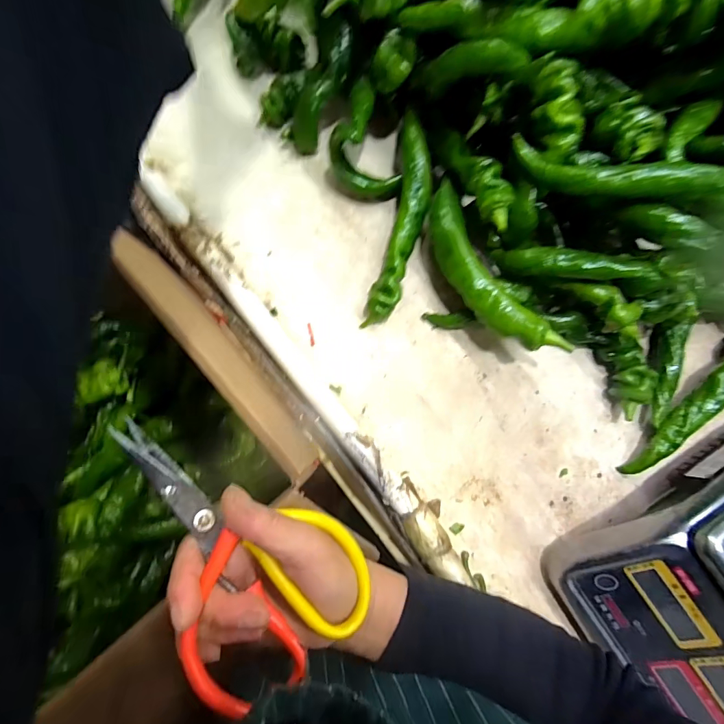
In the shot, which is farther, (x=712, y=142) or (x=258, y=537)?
(x=712, y=142)

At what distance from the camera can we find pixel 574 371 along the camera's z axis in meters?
0.429

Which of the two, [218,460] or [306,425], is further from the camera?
[218,460]

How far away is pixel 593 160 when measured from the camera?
0.354 m

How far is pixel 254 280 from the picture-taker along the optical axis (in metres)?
0.448

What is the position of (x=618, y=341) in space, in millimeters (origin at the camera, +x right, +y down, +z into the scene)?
(254, -20, 408)

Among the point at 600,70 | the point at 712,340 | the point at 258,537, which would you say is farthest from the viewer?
the point at 712,340

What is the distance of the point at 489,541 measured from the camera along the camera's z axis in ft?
1.352

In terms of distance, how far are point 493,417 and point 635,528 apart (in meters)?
0.151

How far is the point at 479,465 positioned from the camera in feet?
1.391

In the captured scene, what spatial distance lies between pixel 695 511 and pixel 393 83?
1.488 ft

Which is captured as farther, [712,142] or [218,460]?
[218,460]

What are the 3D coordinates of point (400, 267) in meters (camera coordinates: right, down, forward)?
(0.039, -0.096, 0.418)

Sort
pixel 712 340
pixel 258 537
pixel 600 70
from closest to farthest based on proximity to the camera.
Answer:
pixel 258 537 < pixel 600 70 < pixel 712 340

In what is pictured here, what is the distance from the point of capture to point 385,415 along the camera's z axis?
1.415ft

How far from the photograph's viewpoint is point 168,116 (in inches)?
18.31

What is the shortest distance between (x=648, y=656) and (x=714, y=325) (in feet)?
1.076

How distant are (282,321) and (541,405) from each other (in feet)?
0.939

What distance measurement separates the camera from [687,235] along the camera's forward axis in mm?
323

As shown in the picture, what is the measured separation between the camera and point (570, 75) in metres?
0.325

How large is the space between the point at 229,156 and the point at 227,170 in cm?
1.6

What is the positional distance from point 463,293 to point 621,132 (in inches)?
6.87

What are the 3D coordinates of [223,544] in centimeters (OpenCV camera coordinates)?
(-7.4, 9.8, 22.2)
